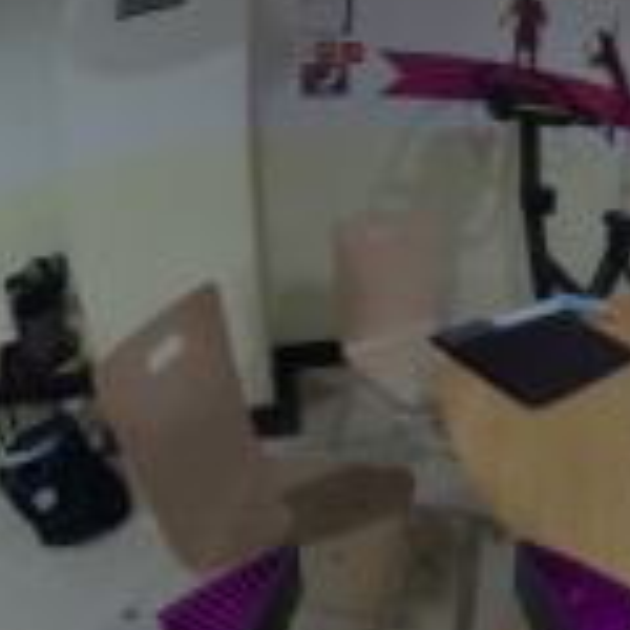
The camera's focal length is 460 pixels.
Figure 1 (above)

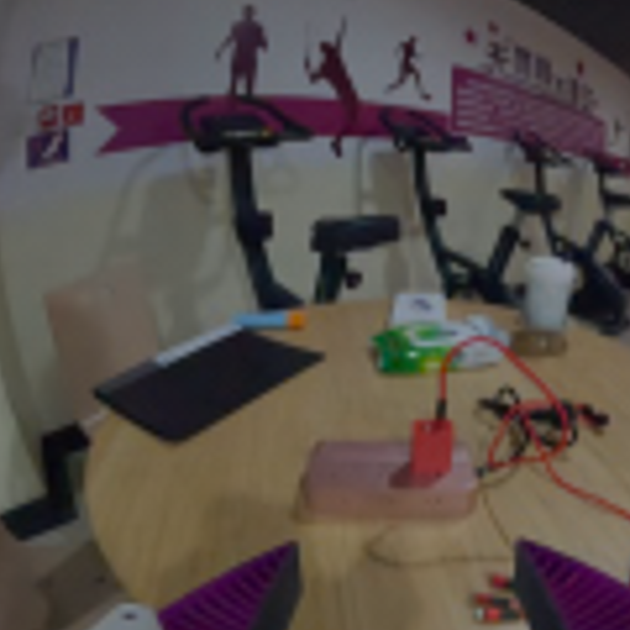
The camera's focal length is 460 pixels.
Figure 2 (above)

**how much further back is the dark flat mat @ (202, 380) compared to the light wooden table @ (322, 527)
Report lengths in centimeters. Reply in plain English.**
The dark flat mat @ (202, 380) is farther from the camera than the light wooden table @ (322, 527) by 29.8 centimetres.

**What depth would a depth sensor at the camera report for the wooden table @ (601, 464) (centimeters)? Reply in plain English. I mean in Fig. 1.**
The wooden table @ (601, 464) lies at roughly 44.7 centimetres from the camera.

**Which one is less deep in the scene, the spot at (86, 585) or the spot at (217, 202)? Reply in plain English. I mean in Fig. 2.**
Depth-wise, of the spot at (86, 585) and the spot at (217, 202), the nearer is the spot at (86, 585).

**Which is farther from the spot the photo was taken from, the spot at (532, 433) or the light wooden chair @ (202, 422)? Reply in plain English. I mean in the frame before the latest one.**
Looking at the spot at (532, 433) and the light wooden chair @ (202, 422), the one further back is the light wooden chair @ (202, 422).

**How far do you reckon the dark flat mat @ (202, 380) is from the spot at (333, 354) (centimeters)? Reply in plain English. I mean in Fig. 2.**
Measured point to point, the dark flat mat @ (202, 380) and the spot at (333, 354) are 22.5 centimetres apart.

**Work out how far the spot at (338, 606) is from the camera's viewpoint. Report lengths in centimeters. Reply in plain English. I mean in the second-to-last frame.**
The picture puts the spot at (338, 606) at a depth of 68.9 centimetres.

